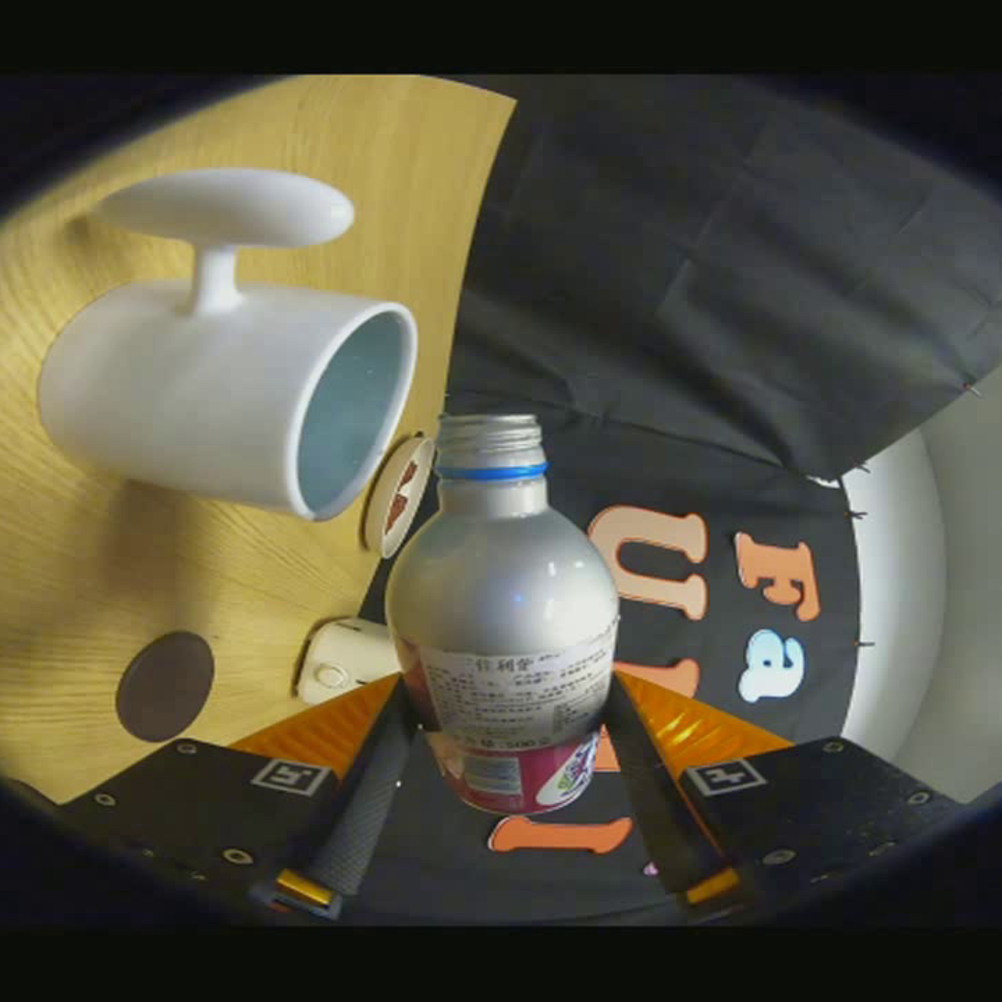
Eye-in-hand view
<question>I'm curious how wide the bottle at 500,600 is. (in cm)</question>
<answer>Around 5.9 cm</answer>
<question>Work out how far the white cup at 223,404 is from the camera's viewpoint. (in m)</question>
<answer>Around 0.075 m</answer>
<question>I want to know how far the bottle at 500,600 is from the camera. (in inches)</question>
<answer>Around 4.0 in</answer>
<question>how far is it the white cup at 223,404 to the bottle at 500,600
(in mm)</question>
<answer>Around 76 mm</answer>
